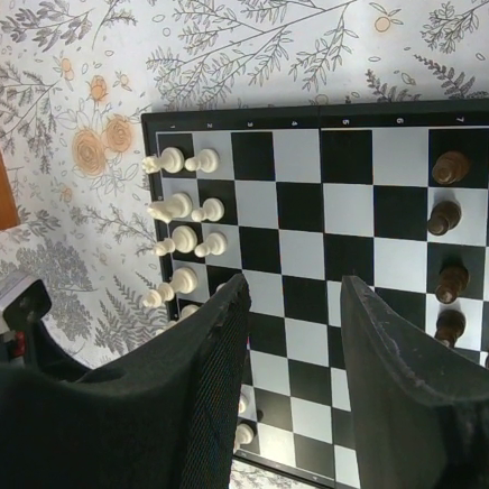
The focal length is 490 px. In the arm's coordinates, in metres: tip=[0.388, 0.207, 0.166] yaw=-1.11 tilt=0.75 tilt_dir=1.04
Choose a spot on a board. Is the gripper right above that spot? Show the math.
Board: pixel (322, 183)
Spot straight below the gripper: (415, 197)
Gap right in the picture ~ -0.057 m
Gap up in the picture ~ 0.004 m
Picture right, in the arm's axes = (cos(yaw), sin(yaw)) = (cos(-1.11), sin(-1.11)) = (0.445, -0.896)
Picture up, in the arm's axes = (-sin(yaw), cos(yaw)) = (0.896, 0.445)
Move = gap right * picture right + gap up * picture up = -0.057 * (0.445, -0.896) + 0.004 * (0.896, 0.445) = (-0.022, 0.053) m
Target = tip + move = (0.388, 0.207) + (-0.022, 0.053) = (0.366, 0.260) m
Distance to move = sqrt((-0.022)**2 + 0.053**2) = 0.057 m
Lined up (within 0.02 m)? 0.057 >= 0.02, so no
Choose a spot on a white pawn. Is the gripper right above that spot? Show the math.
White pawn: pixel (169, 163)
Spot straight below the gripper: (415, 197)
Gap right in the picture ~ -0.170 m
Gap up in the picture ~ 0.011 m
Picture right, in the arm's axes = (cos(yaw), sin(yaw)) = (cos(-1.11), sin(-1.11)) = (0.445, -0.896)
Picture up, in the arm's axes = (-sin(yaw), cos(yaw)) = (0.896, 0.445)
Move = gap right * picture right + gap up * picture up = -0.170 * (0.445, -0.896) + 0.011 * (0.896, 0.445) = (-0.066, 0.157) m
Target = tip + move = (0.388, 0.207) + (-0.066, 0.157) = (0.322, 0.364) m
Distance to move = sqrt((-0.066)**2 + 0.157**2) = 0.170 m
Lined up (within 0.02 m)? 0.170 >= 0.02, so no
